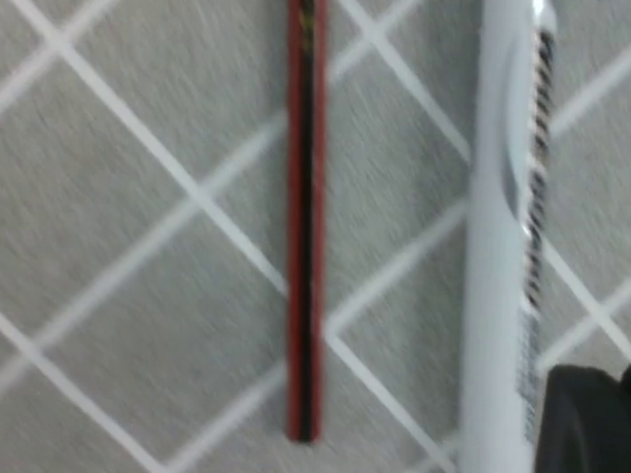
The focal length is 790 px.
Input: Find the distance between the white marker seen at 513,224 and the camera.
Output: 15.6 cm.
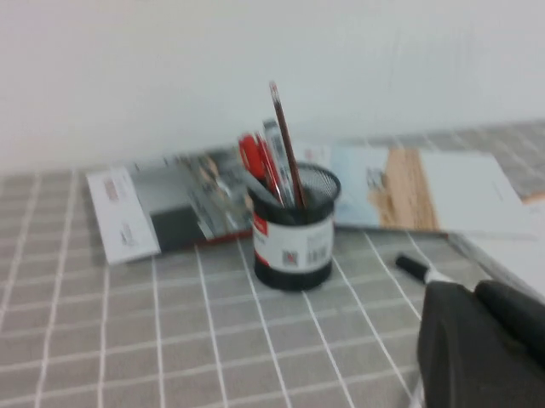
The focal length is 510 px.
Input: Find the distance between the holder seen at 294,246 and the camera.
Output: 48.7 cm.
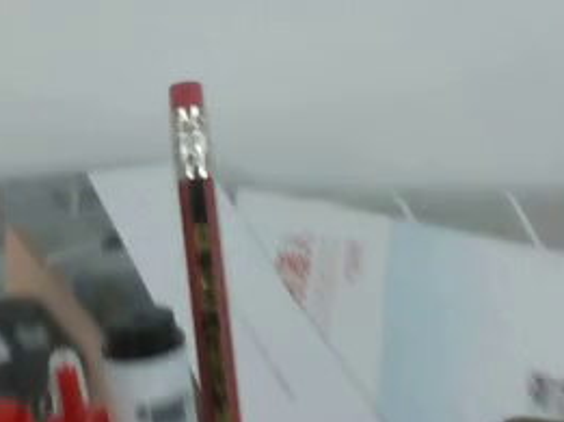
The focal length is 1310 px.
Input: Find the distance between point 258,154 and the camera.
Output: 51.0 cm.
